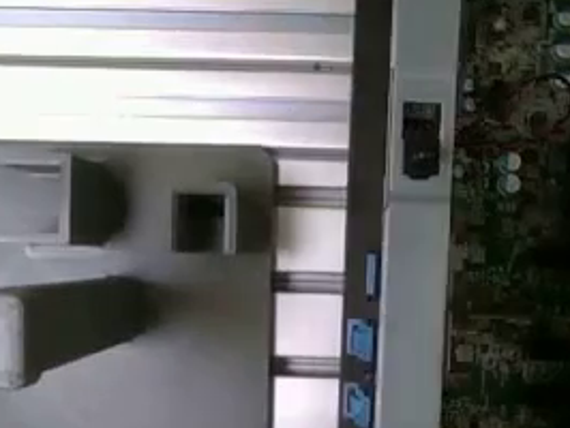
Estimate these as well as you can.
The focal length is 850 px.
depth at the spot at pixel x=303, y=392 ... 15.4in
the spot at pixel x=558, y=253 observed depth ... 14.1in
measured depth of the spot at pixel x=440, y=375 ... 8.5in
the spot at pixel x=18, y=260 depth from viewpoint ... 15.8in
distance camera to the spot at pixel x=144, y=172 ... 15.7in
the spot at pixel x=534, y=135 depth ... 14.2in
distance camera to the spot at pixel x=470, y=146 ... 14.3in
